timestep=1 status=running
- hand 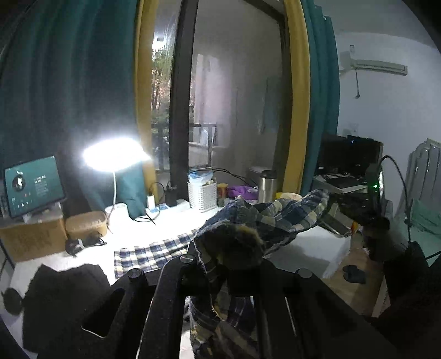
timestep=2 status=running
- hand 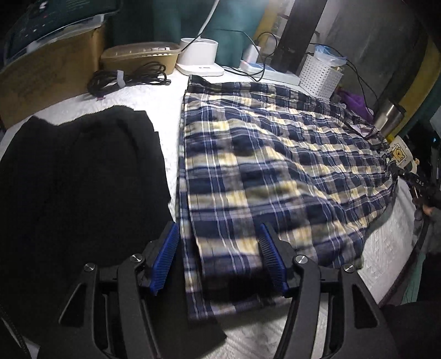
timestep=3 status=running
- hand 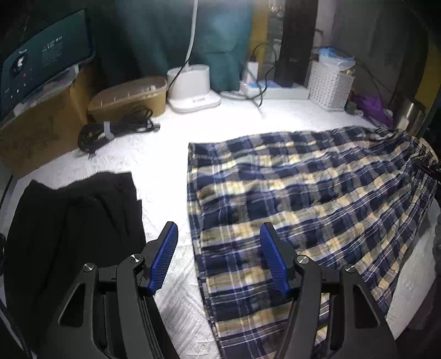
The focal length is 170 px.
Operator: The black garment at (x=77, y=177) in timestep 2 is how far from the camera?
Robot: 11.6 centimeters
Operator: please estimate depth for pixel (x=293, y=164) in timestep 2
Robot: 16.1 centimeters
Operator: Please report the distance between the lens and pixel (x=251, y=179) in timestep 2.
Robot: 14.5 centimeters
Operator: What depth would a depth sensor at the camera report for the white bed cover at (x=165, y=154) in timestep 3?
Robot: 22.7 centimeters
